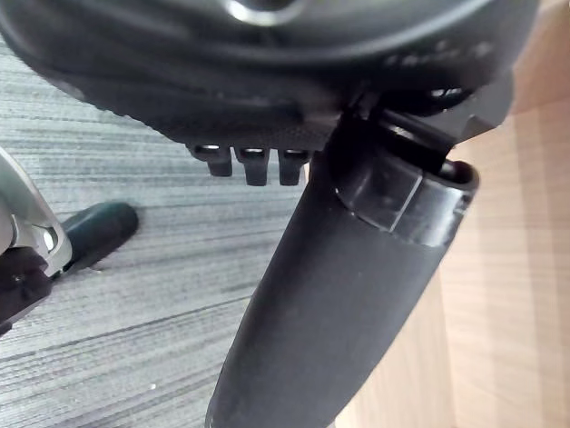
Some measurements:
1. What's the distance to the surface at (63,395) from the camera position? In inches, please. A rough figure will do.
approx. 15 in
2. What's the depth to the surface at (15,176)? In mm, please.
approx. 214 mm
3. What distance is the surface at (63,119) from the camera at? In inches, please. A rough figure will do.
approx. 17 in
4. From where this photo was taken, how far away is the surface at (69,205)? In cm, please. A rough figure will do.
approx. 42 cm
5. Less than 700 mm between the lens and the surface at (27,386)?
yes
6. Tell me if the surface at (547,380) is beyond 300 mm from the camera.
yes
